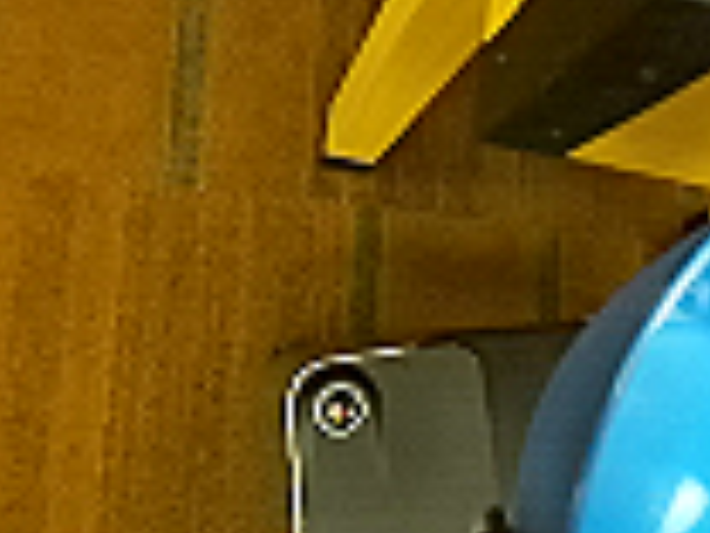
* **the spot at pixel x=631, y=386 distance to camera:** 16 cm.
* **the spot at pixel x=399, y=502 distance to camera:** 65 cm.
* **the spot at pixel x=604, y=215 distance to camera:** 107 cm.
* **the spot at pixel x=699, y=481 distance to camera:** 16 cm.
